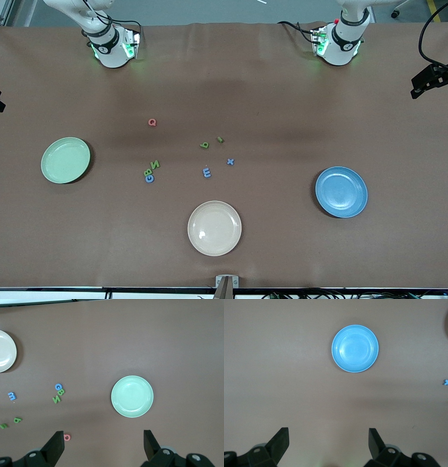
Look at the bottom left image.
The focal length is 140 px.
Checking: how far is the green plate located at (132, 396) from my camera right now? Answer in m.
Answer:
0.653 m
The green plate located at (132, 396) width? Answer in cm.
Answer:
19.9 cm
